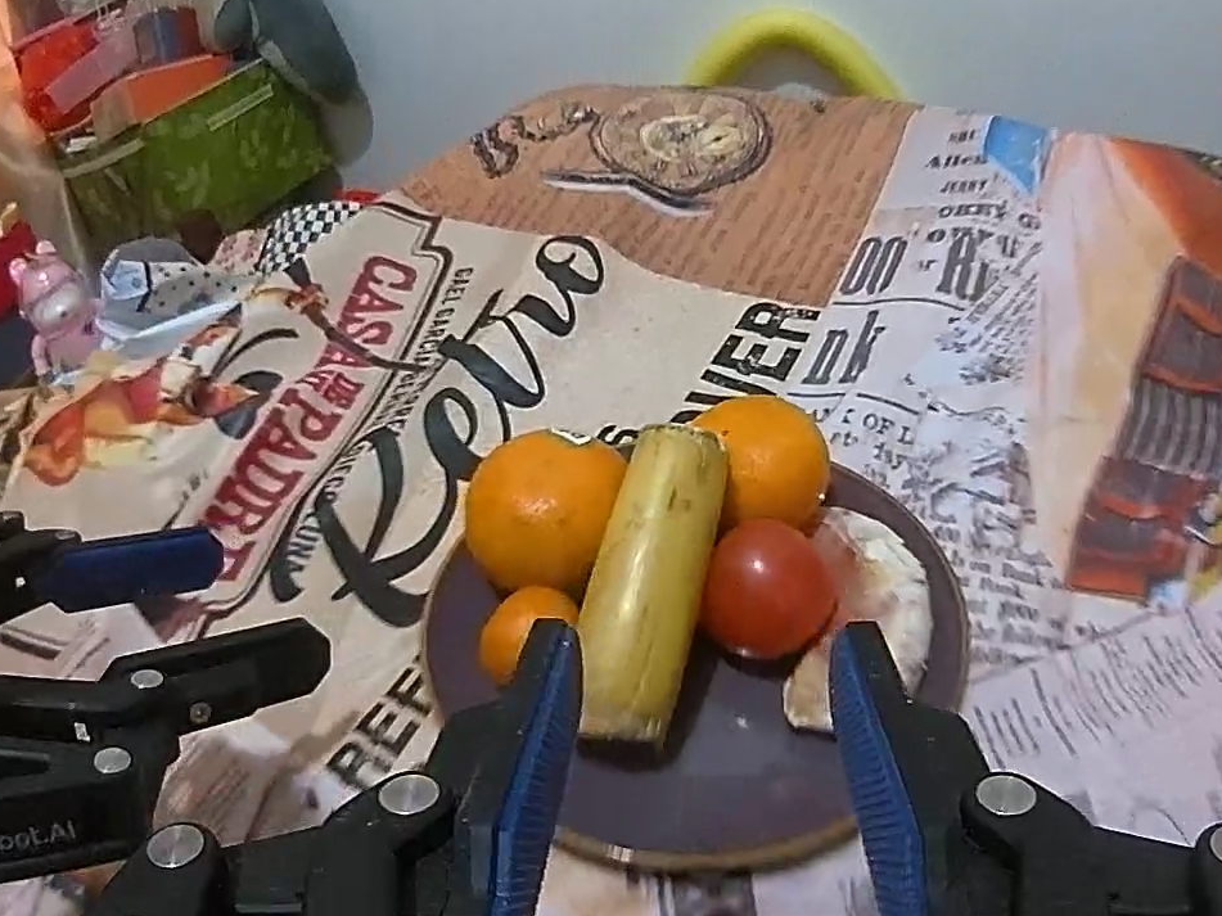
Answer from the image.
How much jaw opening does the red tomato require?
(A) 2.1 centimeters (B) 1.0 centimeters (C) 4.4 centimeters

C

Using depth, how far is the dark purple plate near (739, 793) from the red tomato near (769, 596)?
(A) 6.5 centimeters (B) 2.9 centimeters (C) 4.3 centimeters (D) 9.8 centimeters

A

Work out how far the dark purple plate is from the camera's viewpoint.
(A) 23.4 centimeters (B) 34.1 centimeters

A

